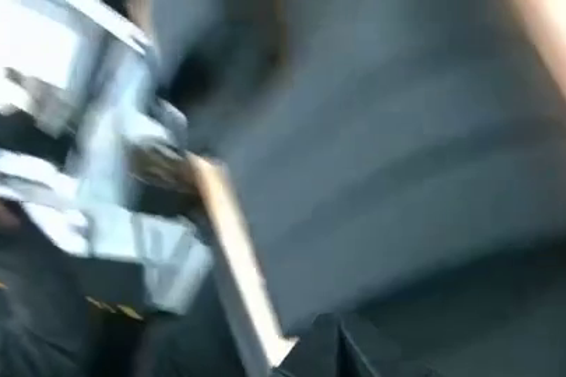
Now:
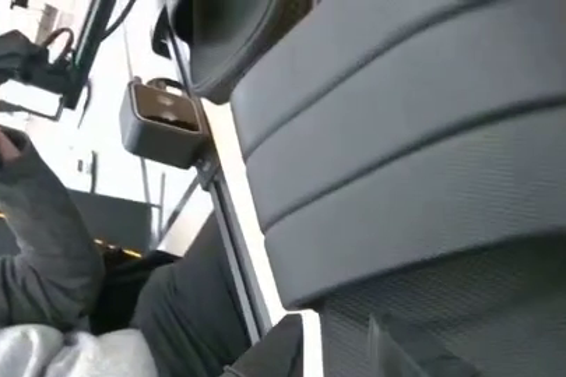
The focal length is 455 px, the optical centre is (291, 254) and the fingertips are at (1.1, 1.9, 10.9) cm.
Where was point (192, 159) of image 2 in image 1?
[187, 214]
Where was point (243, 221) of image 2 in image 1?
[239, 267]
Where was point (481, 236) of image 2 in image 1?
[451, 248]
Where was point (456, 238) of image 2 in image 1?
[430, 250]
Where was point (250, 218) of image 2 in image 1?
[245, 264]
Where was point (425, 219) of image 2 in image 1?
[402, 236]
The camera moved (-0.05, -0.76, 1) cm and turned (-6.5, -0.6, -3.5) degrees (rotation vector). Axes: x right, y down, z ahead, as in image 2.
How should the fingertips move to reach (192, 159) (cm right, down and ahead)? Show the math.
Match in image 1: (187, 214)
Lens distortion: small
Corrected for the turn = (187, 214) rotated by (6.5, 0.6, 3.5) degrees = (195, 155)
Parallax in y = 155 - 159 = -4 px, too small to triangulate
Depth by eye ≈ 30.0 cm
Right of the camera = (x - centre x) × depth / focal length = (192 - 291) × 30.0 / 455 = -6.5 cm
Down from the camera = (y - centre y) × depth / focal length = (159 - 254) × 30.0 / 455 = -6.3 cm
From the fingertips = (right, down, depth) - fingertips = (-6.5, -6.3, 30.0) - (1.1, 1.9, 10.9) = (-7.6, -8.2, 19.1) cm
Between the fingers? no
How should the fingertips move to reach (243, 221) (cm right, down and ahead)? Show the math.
Match in image 1: (239, 267)
Lens distortion: small
Corrected for the turn = (239, 267) rotated by (6.5, 0.6, 3.5) degrees = (245, 212)
Parallax in y = 212 - 221 = -9 px, too small to triangulate
Depth by eye ≈ 25.3 cm
Right of the camera = (x - centre x) × depth / focal length = (243 - 291) × 25.3 / 455 = -2.7 cm
Down from the camera = (y - centre y) × depth / focal length = (221 - 254) × 25.3 / 455 = -1.8 cm
From the fingertips = (right, down, depth) - fingertips = (-2.7, -1.8, 25.3) - (1.1, 1.9, 10.9) = (-3.8, -3.7, 14.4) cm
Between the fingers? no
